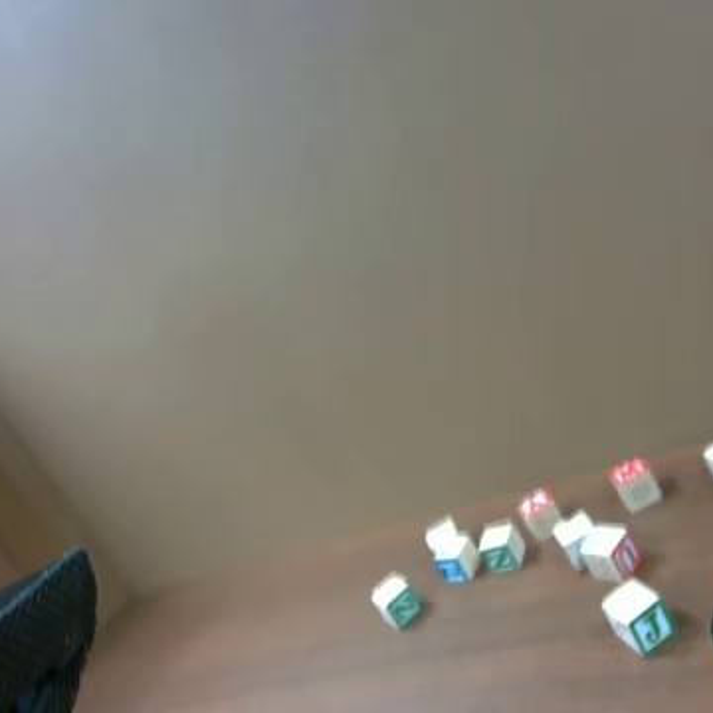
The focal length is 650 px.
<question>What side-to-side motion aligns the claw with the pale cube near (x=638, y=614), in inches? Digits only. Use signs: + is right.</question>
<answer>5.9</answer>
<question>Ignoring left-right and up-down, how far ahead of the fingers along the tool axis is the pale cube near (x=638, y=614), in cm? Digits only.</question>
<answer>23.8</answer>
